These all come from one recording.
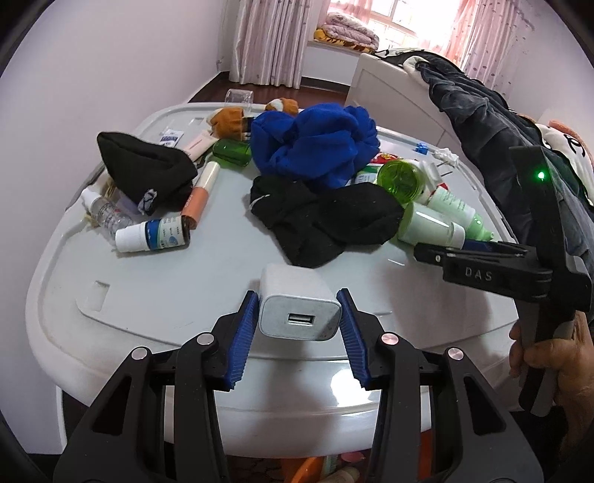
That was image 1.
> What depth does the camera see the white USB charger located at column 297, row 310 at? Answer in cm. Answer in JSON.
{"answer_cm": 10.0}
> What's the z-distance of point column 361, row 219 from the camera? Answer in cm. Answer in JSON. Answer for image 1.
{"answer_cm": 18.9}
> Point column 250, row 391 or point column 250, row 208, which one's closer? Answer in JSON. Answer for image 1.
{"answer": "point column 250, row 391"}
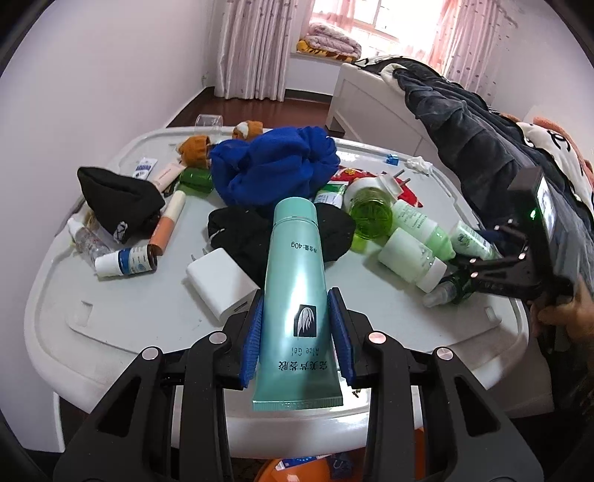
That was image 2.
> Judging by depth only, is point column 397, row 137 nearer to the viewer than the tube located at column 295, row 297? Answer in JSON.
{"answer": false}
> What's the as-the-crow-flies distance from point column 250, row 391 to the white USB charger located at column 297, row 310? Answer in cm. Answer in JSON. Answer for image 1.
{"answer_cm": 6.8}
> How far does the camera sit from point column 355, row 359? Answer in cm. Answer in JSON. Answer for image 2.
{"answer_cm": 7.0}
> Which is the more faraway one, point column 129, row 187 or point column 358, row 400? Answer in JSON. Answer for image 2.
{"answer": "point column 129, row 187"}
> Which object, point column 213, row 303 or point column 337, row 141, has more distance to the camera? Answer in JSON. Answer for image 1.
{"answer": "point column 337, row 141"}
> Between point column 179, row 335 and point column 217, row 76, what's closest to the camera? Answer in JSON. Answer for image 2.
{"answer": "point column 179, row 335"}
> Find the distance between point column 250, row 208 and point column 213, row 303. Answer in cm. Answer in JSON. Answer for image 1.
{"answer_cm": 9.0}
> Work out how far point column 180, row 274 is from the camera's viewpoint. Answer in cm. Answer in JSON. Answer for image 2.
{"answer_cm": 18.4}
